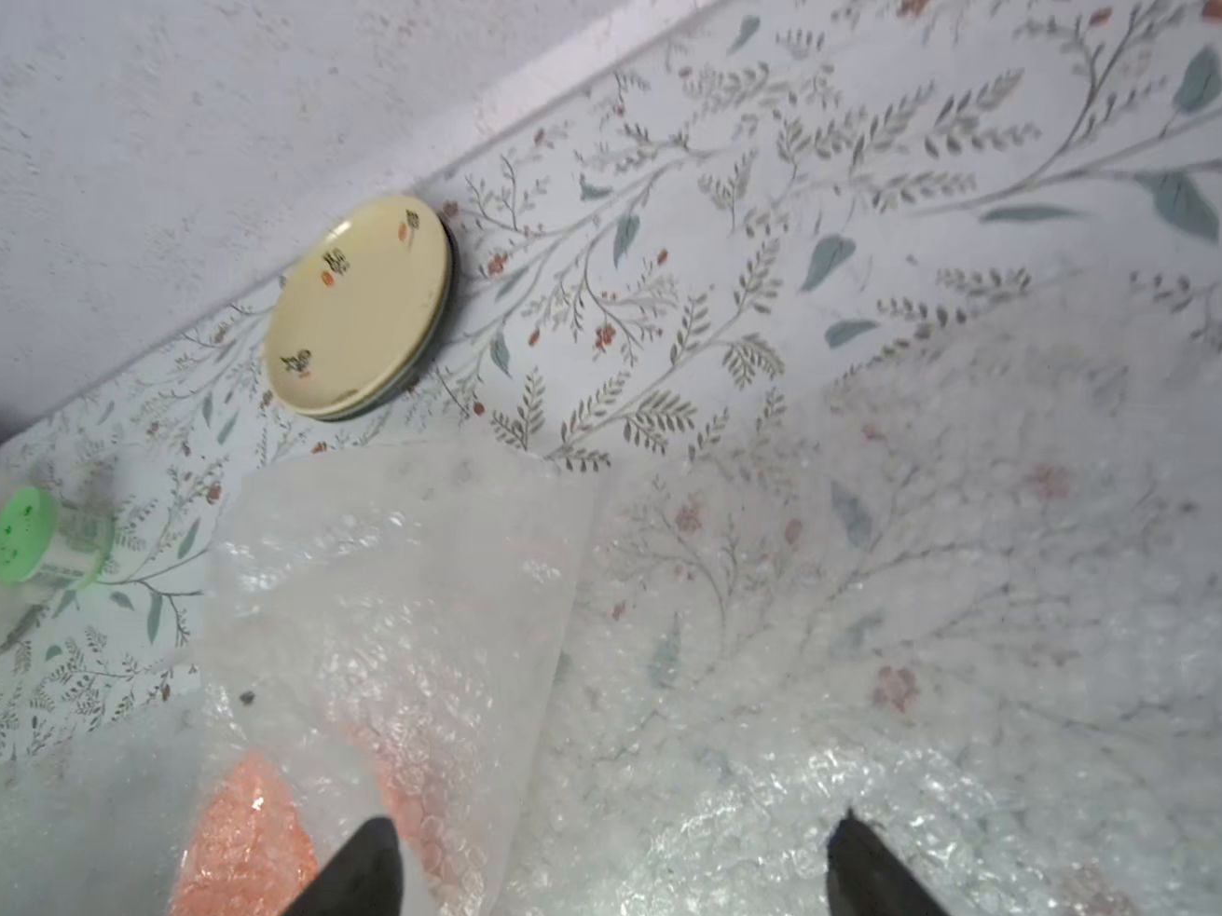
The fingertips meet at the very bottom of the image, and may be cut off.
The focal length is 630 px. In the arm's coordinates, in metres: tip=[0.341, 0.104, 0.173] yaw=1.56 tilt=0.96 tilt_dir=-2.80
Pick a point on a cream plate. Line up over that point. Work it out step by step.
Cream plate: pixel (357, 306)
Where the gripper would land: (815, 826)
Gap right in the image ≈ -0.263 m
Gap up in the image ≈ 0.295 m
Image right, in the arm's axes = (cos(yaw), sin(yaw)) = (cos(1.56), sin(1.56)) = (0.011, 1.000)
Image up, in the arm's axes = (-sin(yaw), cos(yaw)) = (-1.000, 0.011)
Move = gap right × image right + gap up × image up = -0.263 × (0.011, 1.000) + 0.295 × (-1.000, 0.011) = (-0.298, -0.260) m
New position = tip + move = (0.341, 0.104) + (-0.298, -0.260) = (0.043, -0.156) m
Distance to move = √((-0.298)² + (-0.260)²) = 0.395 m
Lined up already (within 0.02 m)? 0.395 ≥ 0.02, so no
